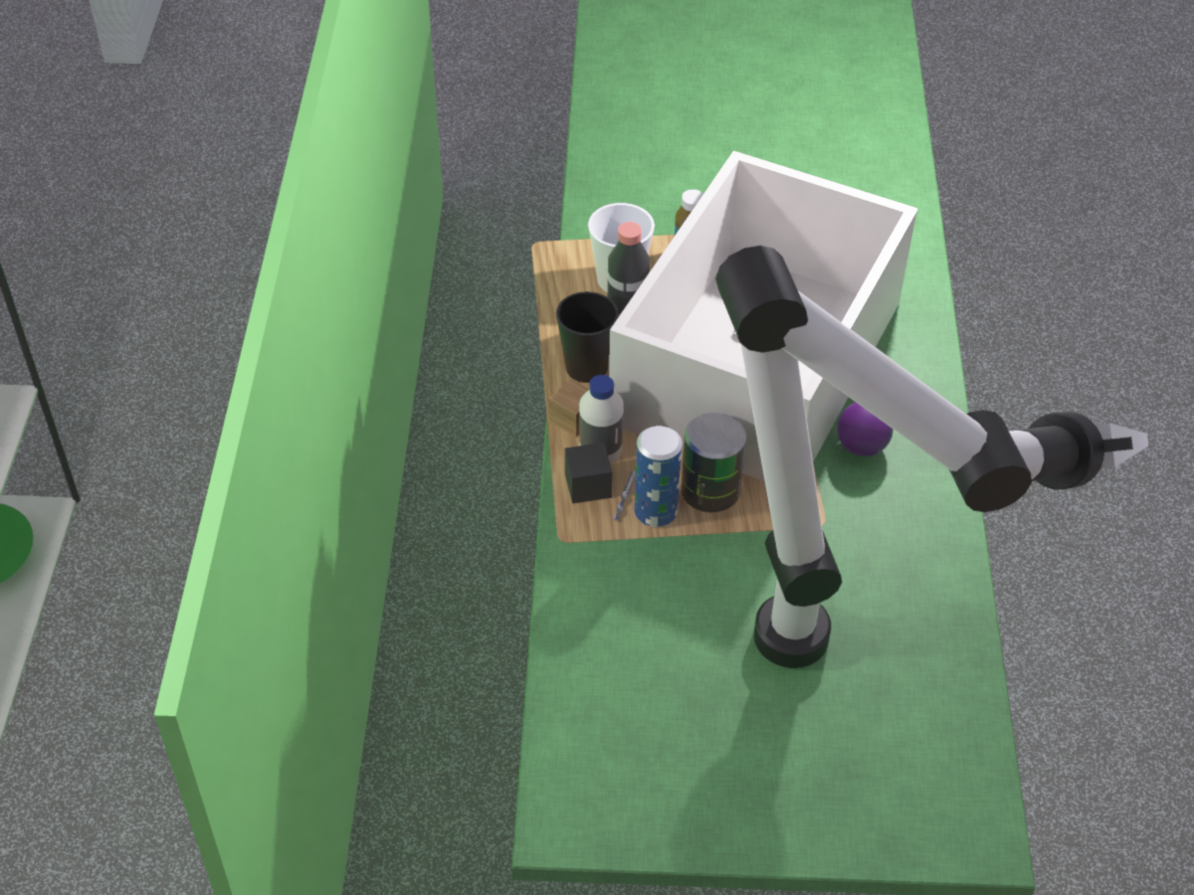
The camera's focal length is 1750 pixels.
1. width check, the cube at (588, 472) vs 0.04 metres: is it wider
Yes
